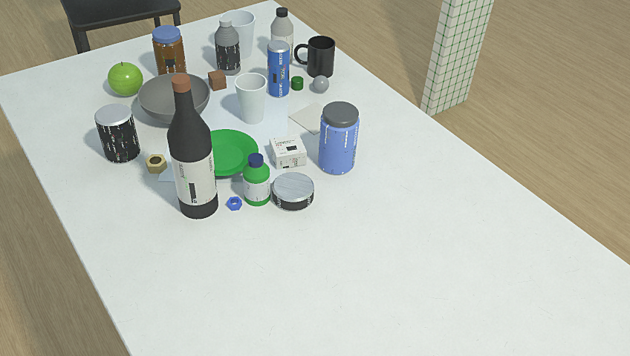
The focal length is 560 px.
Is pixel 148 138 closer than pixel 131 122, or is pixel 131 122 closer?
pixel 131 122

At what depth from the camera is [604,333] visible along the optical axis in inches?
37.55

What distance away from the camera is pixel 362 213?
113.0cm

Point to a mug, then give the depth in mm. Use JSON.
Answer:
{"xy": [318, 57], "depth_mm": 1421}

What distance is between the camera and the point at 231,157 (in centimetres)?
122.3

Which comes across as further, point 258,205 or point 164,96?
point 164,96

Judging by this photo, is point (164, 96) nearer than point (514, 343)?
No

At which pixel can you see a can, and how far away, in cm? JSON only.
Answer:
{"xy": [278, 68], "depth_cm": 133.2}

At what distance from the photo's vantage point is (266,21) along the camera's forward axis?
166.8 cm

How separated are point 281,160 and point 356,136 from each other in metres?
0.168

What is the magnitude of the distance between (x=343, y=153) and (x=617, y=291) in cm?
56.8

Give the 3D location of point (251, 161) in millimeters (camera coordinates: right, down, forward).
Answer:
(-120, -32, 1068)

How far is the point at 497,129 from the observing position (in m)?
2.563

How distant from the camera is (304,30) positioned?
1.640 metres

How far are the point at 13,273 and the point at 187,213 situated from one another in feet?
3.732

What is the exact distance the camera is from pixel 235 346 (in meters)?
0.908

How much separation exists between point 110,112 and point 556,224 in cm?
93.1

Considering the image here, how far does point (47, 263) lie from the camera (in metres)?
1.929

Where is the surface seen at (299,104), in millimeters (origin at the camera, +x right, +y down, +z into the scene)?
(-37, -179, 1381)
